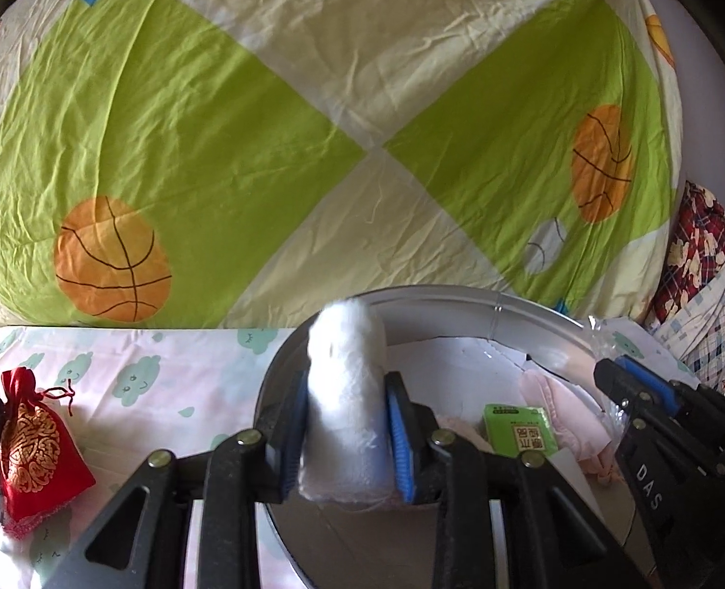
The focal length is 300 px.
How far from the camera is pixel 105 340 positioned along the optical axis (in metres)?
0.24

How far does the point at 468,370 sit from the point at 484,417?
7.9 cm

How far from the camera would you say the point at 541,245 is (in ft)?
0.98

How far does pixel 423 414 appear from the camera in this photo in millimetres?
91

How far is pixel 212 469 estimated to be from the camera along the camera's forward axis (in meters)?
0.06

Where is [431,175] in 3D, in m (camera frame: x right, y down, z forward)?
(0.063, -0.106, 0.250)

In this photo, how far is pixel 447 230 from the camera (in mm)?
283

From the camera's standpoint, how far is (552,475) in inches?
2.21

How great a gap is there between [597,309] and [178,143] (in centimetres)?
55.3

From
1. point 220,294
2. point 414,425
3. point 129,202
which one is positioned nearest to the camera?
point 414,425

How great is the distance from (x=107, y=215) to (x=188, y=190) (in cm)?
8.4

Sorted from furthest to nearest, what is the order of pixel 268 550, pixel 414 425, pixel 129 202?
pixel 129 202, pixel 268 550, pixel 414 425

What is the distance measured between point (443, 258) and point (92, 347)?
1.306ft

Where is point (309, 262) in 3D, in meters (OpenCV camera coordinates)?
(-0.049, -0.029, 0.274)

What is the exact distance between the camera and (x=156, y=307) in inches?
10.10

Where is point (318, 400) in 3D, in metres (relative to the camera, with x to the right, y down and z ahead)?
(-0.015, 0.037, 0.099)

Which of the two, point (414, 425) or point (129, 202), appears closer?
point (414, 425)

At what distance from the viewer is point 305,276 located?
0.921 feet

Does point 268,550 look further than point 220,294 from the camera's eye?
No

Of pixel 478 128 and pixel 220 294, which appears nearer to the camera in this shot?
pixel 478 128

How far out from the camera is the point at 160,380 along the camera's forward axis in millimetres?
212

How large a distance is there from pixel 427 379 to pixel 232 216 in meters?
0.21

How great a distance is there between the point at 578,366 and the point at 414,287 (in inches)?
6.83
